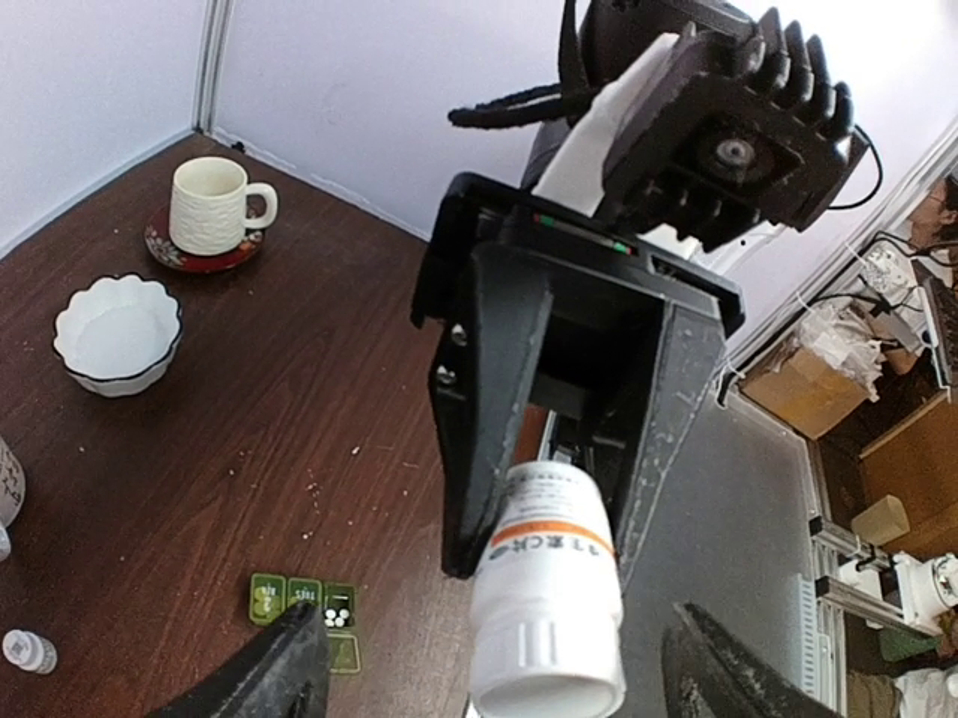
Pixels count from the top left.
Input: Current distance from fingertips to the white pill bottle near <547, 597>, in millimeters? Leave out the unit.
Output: 15
